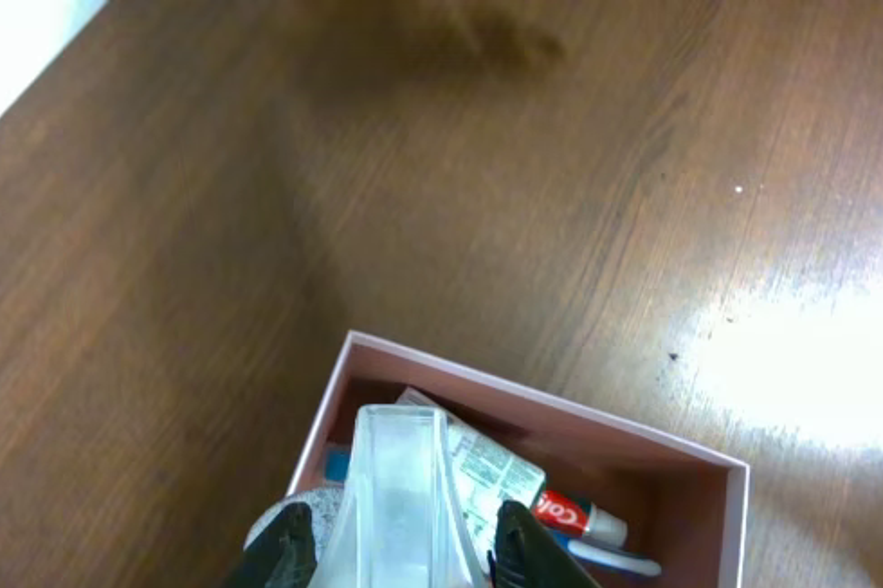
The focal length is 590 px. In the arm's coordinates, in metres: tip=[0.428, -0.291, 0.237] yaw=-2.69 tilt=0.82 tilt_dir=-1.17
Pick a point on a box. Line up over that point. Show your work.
Box: pixel (655, 478)
Spot straight below the gripper: (405, 532)
Gap right in the image: about 0.153 m
Gap up in the image: about 0.036 m
Image right, in the arm's axes = (cos(yaw), sin(yaw)) = (cos(-2.69), sin(-2.69)) = (-0.900, -0.436)
Image up, in the arm's axes = (-sin(yaw), cos(yaw)) = (0.436, -0.900)
Move = gap right * image right + gap up * image up = 0.153 * (-0.900, -0.436) + 0.036 * (0.436, -0.900) = (-0.122, -0.099) m
Goal = tip + move = (0.428, -0.291) + (-0.122, -0.099) = (0.306, -0.390) m
Distance to move = sqrt((-0.122)^2 + (-0.099)^2) = 0.157 m
Already lined up (within 0.02 m)? 0.157 >= 0.02, so no
